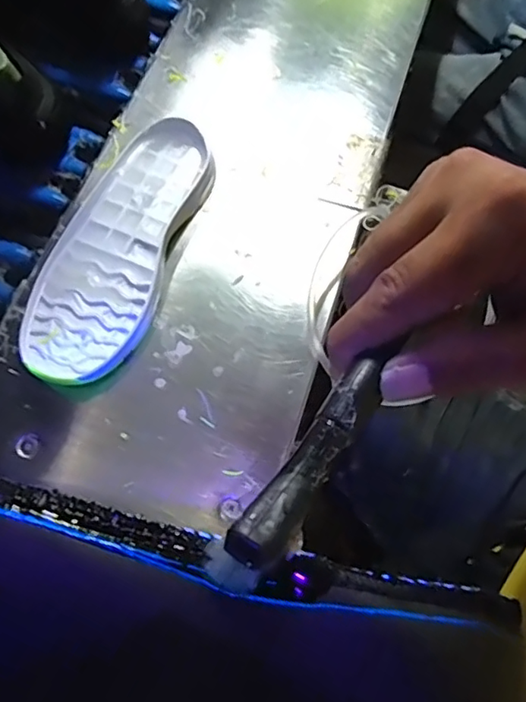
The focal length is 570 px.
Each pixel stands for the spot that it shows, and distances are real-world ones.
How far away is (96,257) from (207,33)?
0.278 meters

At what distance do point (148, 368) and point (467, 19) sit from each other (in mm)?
708

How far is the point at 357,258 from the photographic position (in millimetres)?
211

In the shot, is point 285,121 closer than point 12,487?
No

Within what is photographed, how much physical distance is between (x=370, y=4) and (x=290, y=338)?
1.303 ft

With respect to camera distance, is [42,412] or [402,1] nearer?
[42,412]

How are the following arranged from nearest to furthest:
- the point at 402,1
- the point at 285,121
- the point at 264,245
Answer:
the point at 264,245 → the point at 285,121 → the point at 402,1

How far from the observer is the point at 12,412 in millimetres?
433

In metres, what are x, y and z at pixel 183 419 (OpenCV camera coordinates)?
(-0.056, 0.049, 0.425)

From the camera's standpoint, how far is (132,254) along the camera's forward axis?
46.5 cm

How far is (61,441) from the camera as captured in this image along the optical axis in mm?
424

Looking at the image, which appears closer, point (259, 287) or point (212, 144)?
point (259, 287)

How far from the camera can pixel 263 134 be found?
1.705ft

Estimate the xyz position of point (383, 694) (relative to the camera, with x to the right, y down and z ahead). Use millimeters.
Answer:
(35, 98, 161)

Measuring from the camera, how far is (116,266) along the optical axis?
1.518 feet

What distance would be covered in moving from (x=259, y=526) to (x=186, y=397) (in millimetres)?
275

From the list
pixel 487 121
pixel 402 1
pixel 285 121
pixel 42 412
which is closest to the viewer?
pixel 42 412

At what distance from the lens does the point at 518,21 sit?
721 mm

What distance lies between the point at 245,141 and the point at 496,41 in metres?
0.455

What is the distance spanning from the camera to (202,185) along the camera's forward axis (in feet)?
1.605

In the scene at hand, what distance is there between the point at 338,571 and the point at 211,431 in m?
0.250

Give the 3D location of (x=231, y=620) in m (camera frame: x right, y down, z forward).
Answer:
(-0.008, 0.078, 0.169)

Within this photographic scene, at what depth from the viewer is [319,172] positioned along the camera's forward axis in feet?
1.669
